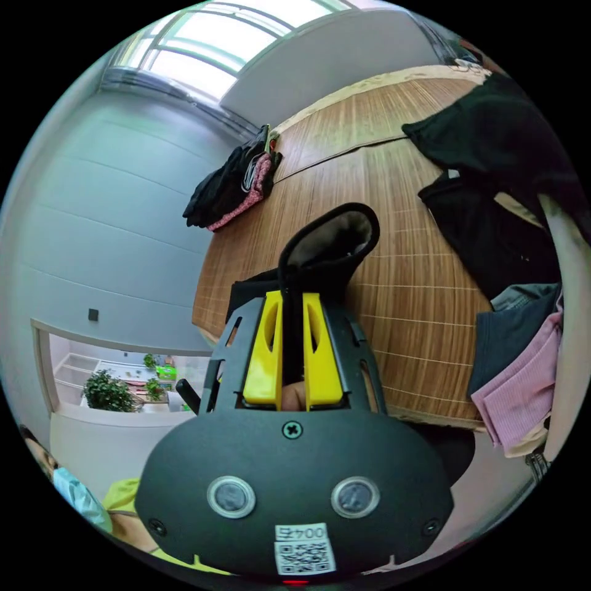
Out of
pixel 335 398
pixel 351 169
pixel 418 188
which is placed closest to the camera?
pixel 335 398

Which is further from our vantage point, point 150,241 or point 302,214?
point 150,241

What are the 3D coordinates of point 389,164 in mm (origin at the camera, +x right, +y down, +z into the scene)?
(254, -370, 342)

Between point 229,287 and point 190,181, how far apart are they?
146.9 centimetres

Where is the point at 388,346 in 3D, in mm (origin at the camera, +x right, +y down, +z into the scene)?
(173, 88, 291)

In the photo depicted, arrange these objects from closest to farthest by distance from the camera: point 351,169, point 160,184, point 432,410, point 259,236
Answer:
1. point 432,410
2. point 351,169
3. point 259,236
4. point 160,184

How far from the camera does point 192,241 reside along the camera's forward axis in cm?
139.5

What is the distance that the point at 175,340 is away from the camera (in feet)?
4.341

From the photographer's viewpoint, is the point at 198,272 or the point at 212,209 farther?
the point at 198,272

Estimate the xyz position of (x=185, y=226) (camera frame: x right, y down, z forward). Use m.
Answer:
(-1.043, -0.682, 1.325)

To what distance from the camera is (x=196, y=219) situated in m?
0.807

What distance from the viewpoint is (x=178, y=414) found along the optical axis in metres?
1.501

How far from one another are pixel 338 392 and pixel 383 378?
11.28 inches

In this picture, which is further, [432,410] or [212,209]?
[212,209]

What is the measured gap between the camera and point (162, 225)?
116.9cm

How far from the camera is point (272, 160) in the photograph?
0.708m

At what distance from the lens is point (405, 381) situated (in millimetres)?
253

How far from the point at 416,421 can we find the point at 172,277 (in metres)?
1.755

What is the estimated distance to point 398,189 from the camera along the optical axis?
0.325 m

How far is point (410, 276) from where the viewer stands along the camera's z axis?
0.287 metres

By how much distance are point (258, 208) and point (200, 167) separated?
1.425 m

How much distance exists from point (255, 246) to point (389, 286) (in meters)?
0.528

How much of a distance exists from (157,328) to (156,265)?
55.1cm
